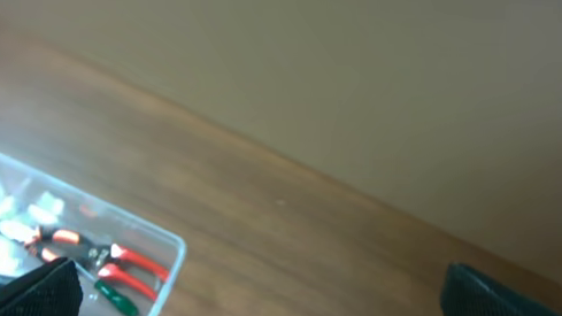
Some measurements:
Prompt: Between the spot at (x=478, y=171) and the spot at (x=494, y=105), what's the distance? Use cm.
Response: 14.3

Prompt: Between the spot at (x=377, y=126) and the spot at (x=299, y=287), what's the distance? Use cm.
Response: 30.1

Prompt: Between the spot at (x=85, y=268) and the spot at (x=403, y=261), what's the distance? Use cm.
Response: 54.8

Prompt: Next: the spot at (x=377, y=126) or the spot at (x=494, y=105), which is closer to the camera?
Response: spot at (x=494, y=105)

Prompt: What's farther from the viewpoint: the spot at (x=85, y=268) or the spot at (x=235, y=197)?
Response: spot at (x=235, y=197)

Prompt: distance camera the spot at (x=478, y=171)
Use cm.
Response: 65.6

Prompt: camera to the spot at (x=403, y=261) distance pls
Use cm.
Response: 72.0

